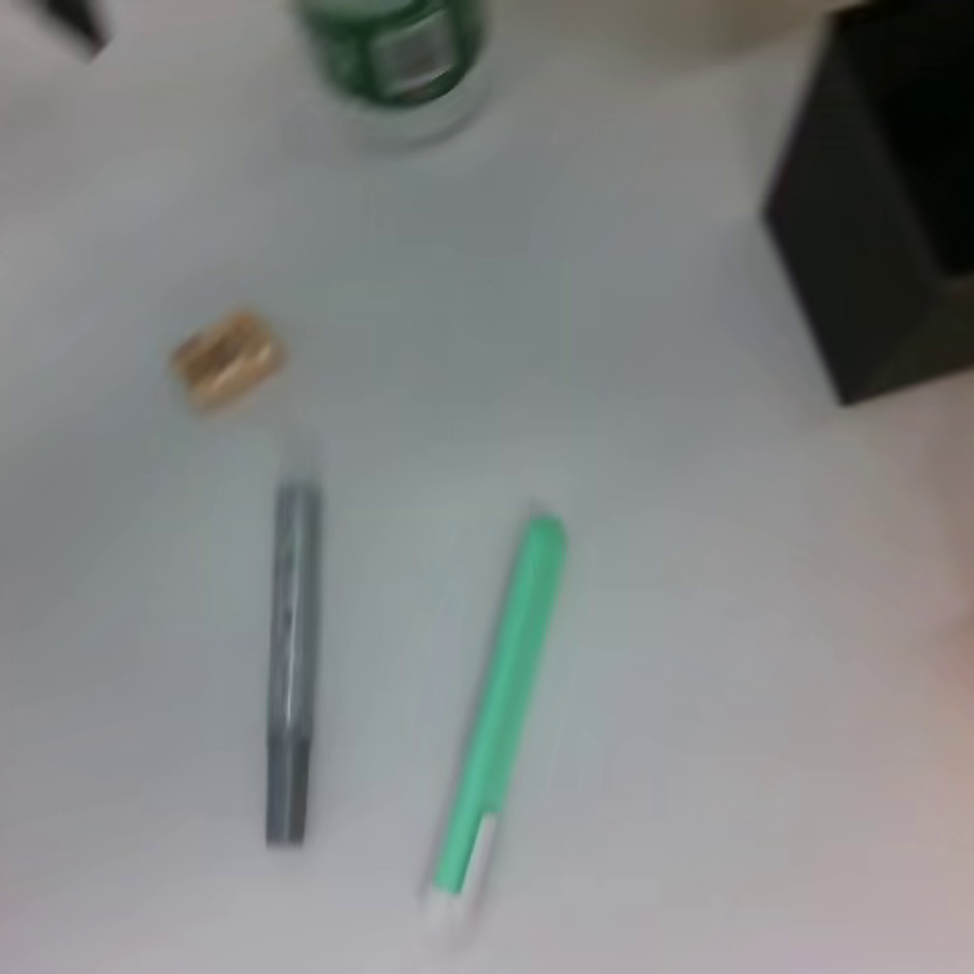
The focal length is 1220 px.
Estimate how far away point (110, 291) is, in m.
0.421
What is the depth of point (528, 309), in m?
0.401
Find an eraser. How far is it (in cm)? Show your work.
Pixel: (228, 360)
Edges: (182, 386), (273, 333)
Apparent span = √((273 - 182)² + (386 - 333)²) = 105 px
Actual span ≈ 3.4 cm
Depth = focal length × actual span / apparent span = 1220 × 3.4 / 105 = 39.5 cm
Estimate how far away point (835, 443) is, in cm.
37.9
